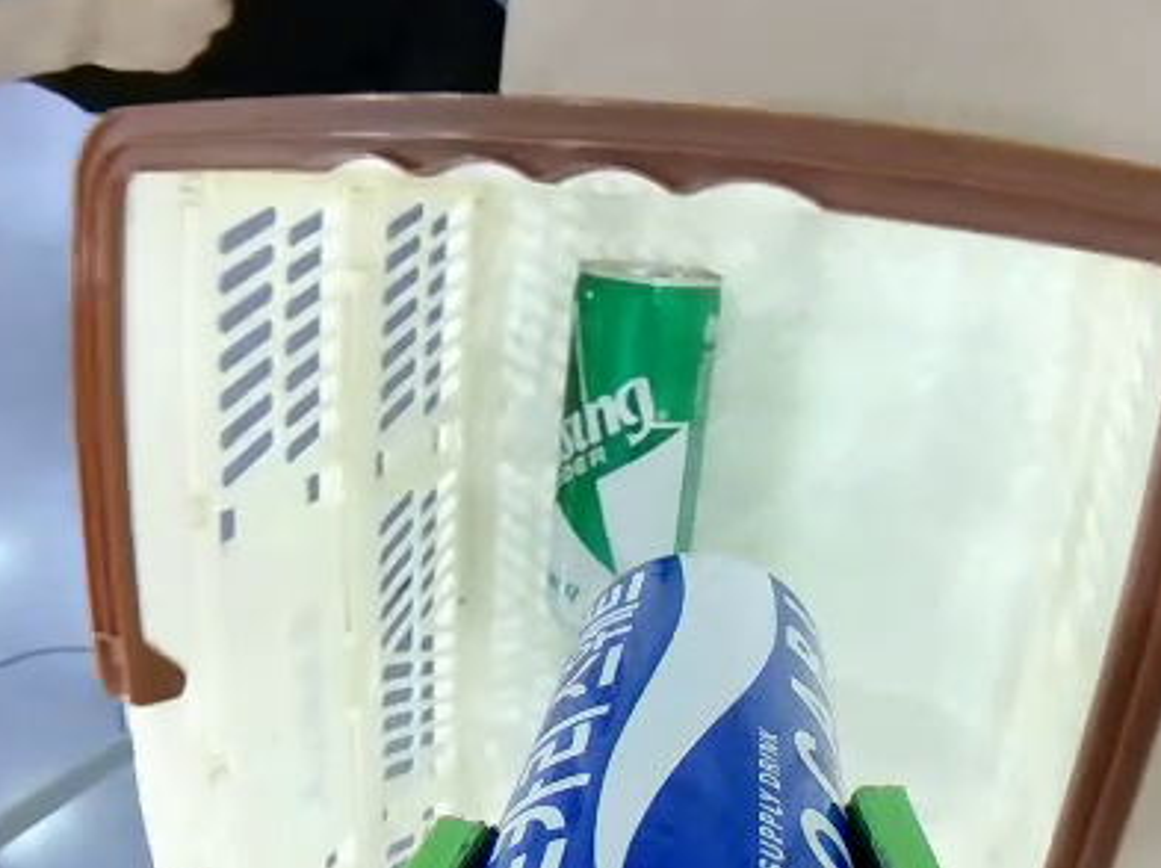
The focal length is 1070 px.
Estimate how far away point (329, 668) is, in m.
0.360
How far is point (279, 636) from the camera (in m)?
0.329
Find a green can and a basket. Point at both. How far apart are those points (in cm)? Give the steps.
Green can: pixel (645, 317), depth ~ 34.7 cm
Basket: pixel (985, 338), depth ~ 35.9 cm
Gap across the image ~ 11.8 cm
Depth gap = 35.9 - 34.7 = 1.2 cm
Distance = sqrt(gap across the image**2 + depth gap**2) = sqrt(11.8**2 + 1.2**2) = 11.9 cm
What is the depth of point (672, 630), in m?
0.168
